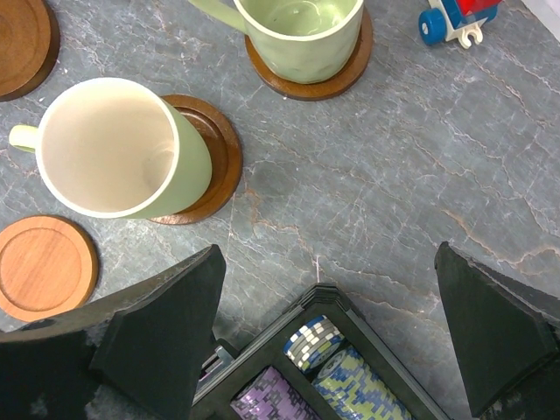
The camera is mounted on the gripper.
Operator: What lateral offset do the fingertips have to make up to be aligned with the cream-yellow cup at <120, 149>?
a. left by 6.2 inches b. right by 6.2 inches
Robot: a.
Operator: Determine the axial distance between the fingertips and the handle at <24, 133>.
a. 3.9 inches b. 0.8 inches c. 1.8 inches d. 8.5 inches
Robot: a.
Operator: You're trying to reach the handle at <24, 133>. Move left or right?
a. left b. right
Robot: a.
